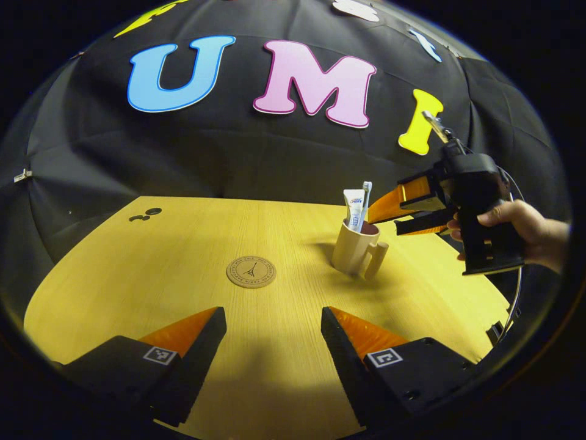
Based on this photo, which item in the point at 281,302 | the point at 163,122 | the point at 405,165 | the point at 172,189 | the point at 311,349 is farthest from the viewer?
the point at 405,165

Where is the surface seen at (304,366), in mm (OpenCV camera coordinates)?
(18, 193, 166)

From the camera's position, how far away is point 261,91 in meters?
0.42

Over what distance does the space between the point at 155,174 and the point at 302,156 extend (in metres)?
0.47

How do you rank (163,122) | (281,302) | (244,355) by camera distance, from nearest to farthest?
(244,355), (281,302), (163,122)

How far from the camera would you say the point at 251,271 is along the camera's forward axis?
0.32m

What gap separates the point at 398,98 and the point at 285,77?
39.2 centimetres

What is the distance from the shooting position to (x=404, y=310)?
10.45 inches

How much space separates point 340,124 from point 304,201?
32.2cm

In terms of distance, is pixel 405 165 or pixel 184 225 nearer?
pixel 184 225

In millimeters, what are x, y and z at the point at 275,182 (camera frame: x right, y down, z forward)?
(-54, -137, 612)

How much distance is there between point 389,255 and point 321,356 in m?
0.34

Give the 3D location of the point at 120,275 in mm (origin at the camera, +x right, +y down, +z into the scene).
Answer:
(-293, 107, 224)

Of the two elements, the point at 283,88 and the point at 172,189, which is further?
the point at 172,189

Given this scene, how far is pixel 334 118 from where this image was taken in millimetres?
507

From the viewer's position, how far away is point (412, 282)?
345 millimetres

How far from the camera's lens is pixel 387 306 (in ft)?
0.91

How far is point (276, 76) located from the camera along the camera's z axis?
1.313 feet

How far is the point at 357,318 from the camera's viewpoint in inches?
4.79

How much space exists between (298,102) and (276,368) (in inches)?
25.47

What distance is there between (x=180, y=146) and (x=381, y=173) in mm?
669

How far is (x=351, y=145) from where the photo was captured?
1.858 feet
